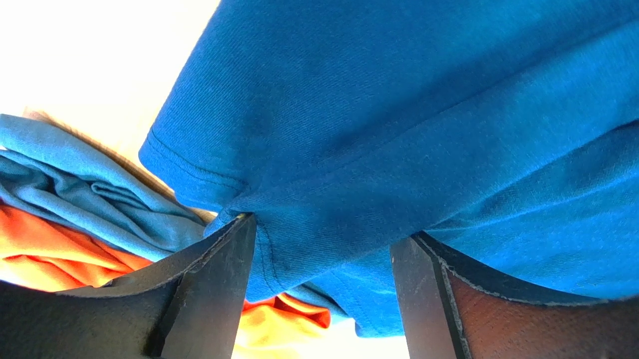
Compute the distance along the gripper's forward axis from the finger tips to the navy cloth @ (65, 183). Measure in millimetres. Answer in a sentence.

The navy cloth @ (65, 183) lies ahead of the gripper tips, along the gripper axis, by 30 millimetres.

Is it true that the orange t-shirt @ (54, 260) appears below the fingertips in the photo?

Yes.

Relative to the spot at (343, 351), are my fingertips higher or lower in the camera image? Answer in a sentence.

In the camera image, the fingertips appear higher than the spot at (343, 351).

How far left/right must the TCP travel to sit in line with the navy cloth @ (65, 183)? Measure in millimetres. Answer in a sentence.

Compared with the fingertips, the navy cloth @ (65, 183) sits off to the side by 142 millimetres to the left.

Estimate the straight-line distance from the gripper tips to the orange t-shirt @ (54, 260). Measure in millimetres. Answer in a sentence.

Distance from the claw tips to the orange t-shirt @ (54, 260) is estimated at 147 millimetres.

